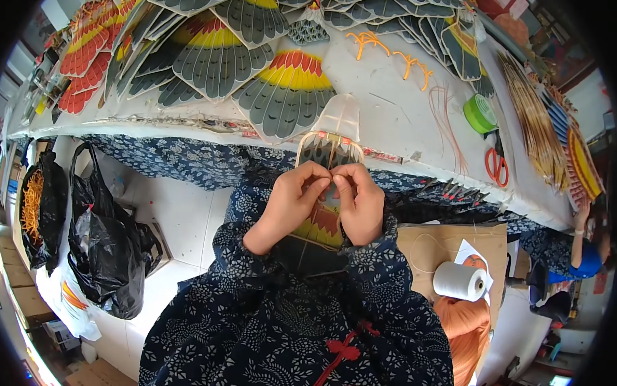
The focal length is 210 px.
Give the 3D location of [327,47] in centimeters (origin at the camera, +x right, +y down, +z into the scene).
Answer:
(4.7, -34.4, 41.3)

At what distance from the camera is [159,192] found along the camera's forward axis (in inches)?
44.16

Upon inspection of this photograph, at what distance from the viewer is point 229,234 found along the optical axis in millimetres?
317

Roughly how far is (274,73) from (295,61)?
0.165ft

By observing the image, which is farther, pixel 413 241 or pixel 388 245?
pixel 413 241

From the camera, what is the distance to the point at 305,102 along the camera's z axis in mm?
356

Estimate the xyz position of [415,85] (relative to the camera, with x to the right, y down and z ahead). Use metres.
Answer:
(0.266, -0.267, 0.425)

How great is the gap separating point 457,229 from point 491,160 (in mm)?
307

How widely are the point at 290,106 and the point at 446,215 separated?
0.78 metres

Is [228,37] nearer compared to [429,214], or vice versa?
[228,37]

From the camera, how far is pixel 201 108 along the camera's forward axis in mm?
346

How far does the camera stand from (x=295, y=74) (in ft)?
1.18

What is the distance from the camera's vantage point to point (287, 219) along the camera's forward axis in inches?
10.96

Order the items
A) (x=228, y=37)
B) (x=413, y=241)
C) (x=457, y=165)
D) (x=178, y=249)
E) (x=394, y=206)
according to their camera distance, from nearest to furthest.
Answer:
(x=228, y=37), (x=457, y=165), (x=413, y=241), (x=394, y=206), (x=178, y=249)

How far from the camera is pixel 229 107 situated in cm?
35.2

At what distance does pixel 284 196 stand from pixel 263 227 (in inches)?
2.10

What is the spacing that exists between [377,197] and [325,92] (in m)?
0.23

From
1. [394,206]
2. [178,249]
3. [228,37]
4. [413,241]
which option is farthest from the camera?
[178,249]

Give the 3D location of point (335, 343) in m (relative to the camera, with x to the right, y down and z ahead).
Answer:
(0.040, 0.218, 0.248)

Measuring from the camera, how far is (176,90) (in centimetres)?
34.0

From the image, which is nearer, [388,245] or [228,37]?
[388,245]

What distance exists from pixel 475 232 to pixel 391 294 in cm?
64.6

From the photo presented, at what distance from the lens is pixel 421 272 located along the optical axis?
56.0cm
